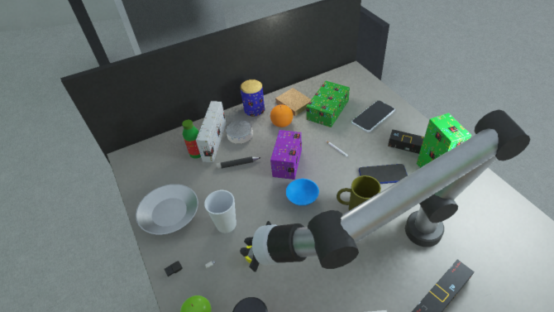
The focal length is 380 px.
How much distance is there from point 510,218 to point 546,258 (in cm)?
12.8

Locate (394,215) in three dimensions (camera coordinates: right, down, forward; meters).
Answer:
(0.221, 0.112, 0.709)

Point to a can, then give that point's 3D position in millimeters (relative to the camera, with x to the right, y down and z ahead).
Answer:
(239, 132), at (-122, -78, 1266)

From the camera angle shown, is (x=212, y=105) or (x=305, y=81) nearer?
(x=212, y=105)

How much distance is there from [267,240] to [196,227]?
1.232 feet

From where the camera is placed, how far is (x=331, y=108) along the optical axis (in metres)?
1.28

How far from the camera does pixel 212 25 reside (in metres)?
2.37

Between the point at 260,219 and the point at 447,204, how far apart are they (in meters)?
0.49

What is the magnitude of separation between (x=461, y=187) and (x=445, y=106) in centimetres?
200.3

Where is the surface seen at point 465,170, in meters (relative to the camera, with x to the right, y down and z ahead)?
(0.370, 0.028, 0.733)

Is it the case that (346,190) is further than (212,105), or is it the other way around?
(212,105)

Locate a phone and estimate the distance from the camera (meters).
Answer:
(373, 116), 1.315 meters

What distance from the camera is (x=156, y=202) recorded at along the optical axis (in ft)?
3.71

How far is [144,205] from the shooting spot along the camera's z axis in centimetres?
111.3

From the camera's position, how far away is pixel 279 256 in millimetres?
741

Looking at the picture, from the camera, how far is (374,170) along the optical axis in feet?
3.78

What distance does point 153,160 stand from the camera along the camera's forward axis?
125.3 cm

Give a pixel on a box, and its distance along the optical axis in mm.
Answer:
(293,101), 1373 mm

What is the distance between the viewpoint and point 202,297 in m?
0.88
